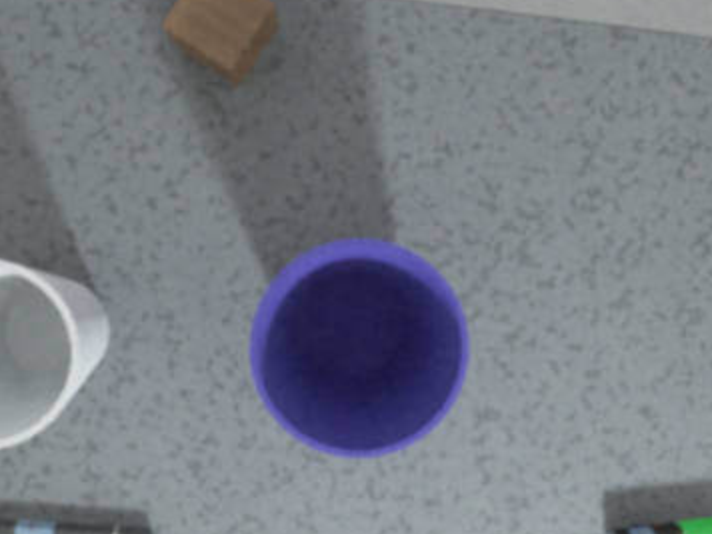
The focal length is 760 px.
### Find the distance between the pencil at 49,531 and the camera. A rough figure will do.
40 cm

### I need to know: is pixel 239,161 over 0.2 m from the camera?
yes

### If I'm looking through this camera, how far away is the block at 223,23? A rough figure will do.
37 cm

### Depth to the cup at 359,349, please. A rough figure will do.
41 cm

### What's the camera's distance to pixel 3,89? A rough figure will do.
40 cm

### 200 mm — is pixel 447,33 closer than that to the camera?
no

